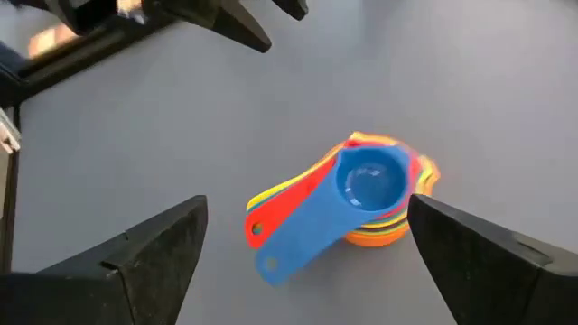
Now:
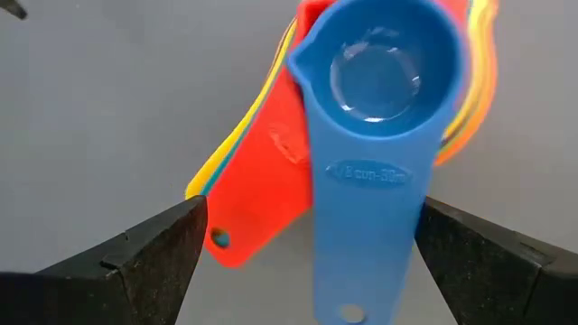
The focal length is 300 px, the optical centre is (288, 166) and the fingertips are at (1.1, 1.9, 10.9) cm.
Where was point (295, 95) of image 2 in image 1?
[330, 166]
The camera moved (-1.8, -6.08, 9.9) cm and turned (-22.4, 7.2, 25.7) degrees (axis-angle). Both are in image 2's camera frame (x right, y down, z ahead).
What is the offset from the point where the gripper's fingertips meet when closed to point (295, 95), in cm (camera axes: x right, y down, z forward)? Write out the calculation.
In image 1: (330, 166)
Lens distortion: small
Without the rotation = (330, 166) rotated by (22.4, -7.2, -25.7) degrees = (263, 35)
Disparity in y = 35 - 95 = -60 px
Pixels from centre = 35 - 166 = -131 px
Depth = (focal length * move down - pixels from centre * move ahead) / disparity = (300 * (-6.08) - (-131) * 9.9) / (-60) = (-1824 - (-1296.9)) / (-60) = -527.1 / (-60) = 8.8 cm
Right of the camera = (x - centre x) * depth / focal length = (295 - 288) * 8.8 / 300 = 0.2 cm
Down from the camera = (y - centre y) * depth / focal length = (95 - 166) * 8.8 / 300 = -2.1 cm
Offset = (right, down, depth) - fingertips = (0.2, -2.1, 8.8) - (1.1, 1.9, 10.9) = (-0.9, -4.0, -2.1) cm
Between the fingers? no
